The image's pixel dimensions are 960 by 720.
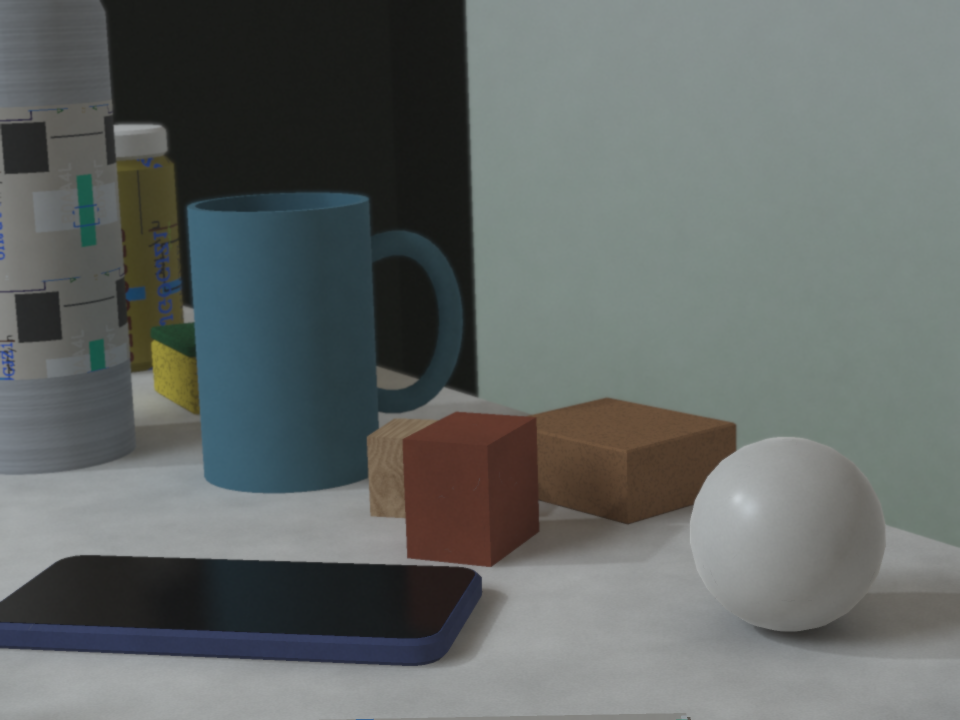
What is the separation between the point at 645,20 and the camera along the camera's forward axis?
1206mm

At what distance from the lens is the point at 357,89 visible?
3.198m

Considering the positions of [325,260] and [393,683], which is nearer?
[393,683]

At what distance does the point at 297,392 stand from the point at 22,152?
0.488 ft

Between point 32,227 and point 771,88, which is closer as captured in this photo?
point 32,227

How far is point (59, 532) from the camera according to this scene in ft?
2.132

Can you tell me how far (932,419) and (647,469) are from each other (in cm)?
43.8

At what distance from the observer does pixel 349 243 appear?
68.9 cm

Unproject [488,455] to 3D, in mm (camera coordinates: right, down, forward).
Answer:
(3, 31, 586)

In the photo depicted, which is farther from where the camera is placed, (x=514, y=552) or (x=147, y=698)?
(x=514, y=552)

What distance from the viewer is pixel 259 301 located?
0.679m

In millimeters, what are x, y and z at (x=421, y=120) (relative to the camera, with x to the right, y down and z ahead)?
(-119, -489, 3635)

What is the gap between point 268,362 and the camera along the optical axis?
0.683 metres

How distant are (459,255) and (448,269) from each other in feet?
9.775

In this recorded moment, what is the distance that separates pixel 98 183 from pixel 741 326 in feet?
1.782

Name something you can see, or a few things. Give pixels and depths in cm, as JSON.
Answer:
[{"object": "block", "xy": [471, 488], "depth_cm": 59.1}, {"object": "phone", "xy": [242, 609], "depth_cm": 53.4}]

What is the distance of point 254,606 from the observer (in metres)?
0.536

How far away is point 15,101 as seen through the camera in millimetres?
705
